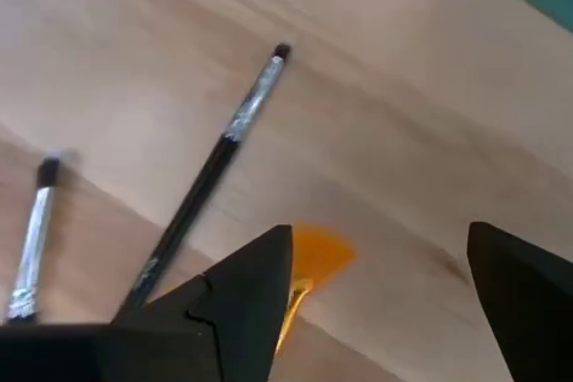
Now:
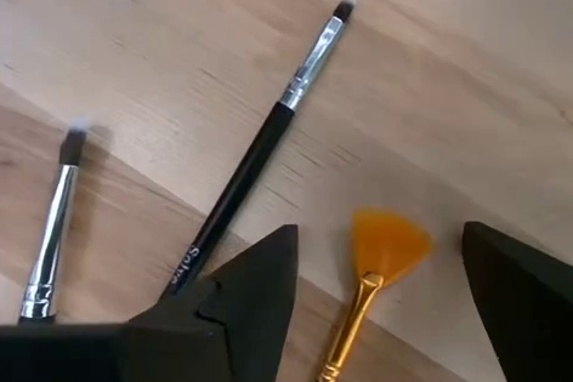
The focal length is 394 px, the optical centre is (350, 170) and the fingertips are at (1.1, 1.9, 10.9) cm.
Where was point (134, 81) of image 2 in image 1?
[101, 115]
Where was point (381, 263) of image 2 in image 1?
[311, 269]
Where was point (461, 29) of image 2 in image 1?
[389, 69]
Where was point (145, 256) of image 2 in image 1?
[112, 264]
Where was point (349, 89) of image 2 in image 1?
[288, 120]
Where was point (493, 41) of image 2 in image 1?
[414, 80]
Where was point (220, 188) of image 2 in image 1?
[175, 206]
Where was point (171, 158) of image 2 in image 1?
[133, 180]
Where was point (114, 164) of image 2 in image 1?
[84, 185]
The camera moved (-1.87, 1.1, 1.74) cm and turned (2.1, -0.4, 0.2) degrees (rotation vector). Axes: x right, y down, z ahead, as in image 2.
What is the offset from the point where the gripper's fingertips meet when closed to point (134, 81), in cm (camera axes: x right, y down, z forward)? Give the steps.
Match in image 1: (101, 115)
Lens distortion: small
With the camera's turn undone = (101, 115) rotated by (-2.1, 0.4, -0.2) degrees = (106, 131)
Disparity in y = 131 - 81 = 50 px
Pixels from centre = 131 - 170 = -39 px
Depth = (focal length * move down - pixels from centre * move ahead) / disparity = (394 * 1.1 - (-39) * 1.74) / 50 = (433.4 - (-67.86)) / 50 = 501.26 / 50 = 10.0 cm
Right of the camera = (x - centre x) * depth / focal length = (134 - 350) * 10.0 / 394 = -5.5 cm
Down from the camera = (y - centre y) * depth / focal length = (81 - 170) * 10.0 / 394 = -2.3 cm
Offset = (right, down, depth) - fingertips = (-5.5, -2.3, 10.0) - (1.1, 1.9, 10.9) = (-6.6, -4.2, -0.9) cm
If I closed now, would that point be between the fingertips? no
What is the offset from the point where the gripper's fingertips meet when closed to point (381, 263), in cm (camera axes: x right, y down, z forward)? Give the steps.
Match in image 1: (311, 269)
Lens distortion: small
With the camera's turn undone = (311, 269) rotated by (-2.1, 0.4, -0.2) degrees = (314, 285)
Disparity in x = 314 - 381 = -67 px
Pixels from centre = 314 - 350 = -36 px
Depth = (focal length * move right - pixels from centre * move ahead) / disparity = (394 * (-1.87) - (-36) * 1.74) / (-67) = (-736.78 - (-62.64)) / (-67) = -674.14 / (-67) = 10.1 cm
Right of the camera = (x - centre x) * depth / focal length = (381 - 350) * 10.1 / 394 = 0.8 cm
Down from the camera = (y - centre y) * depth / focal length = (263 - 170) * 10.1 / 394 = 2.4 cm
Offset = (right, down, depth) - fingertips = (0.8, 2.4, 10.1) - (1.1, 1.9, 10.9) = (-0.3, 0.5, -0.8) cm
If I closed now, would that point be between the fingertips? yes
